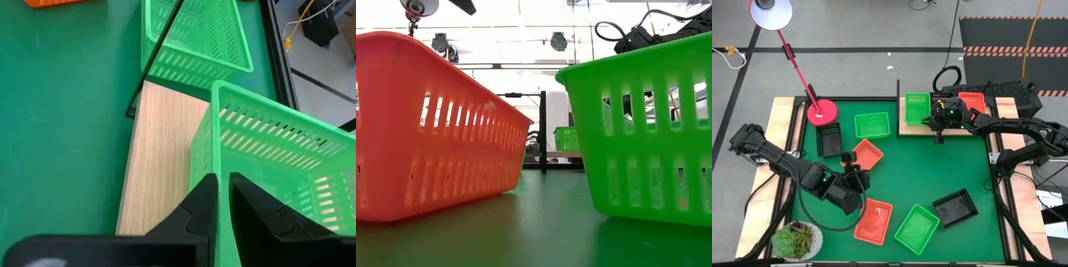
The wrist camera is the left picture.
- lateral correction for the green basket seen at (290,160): Right
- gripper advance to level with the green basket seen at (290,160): 97 mm
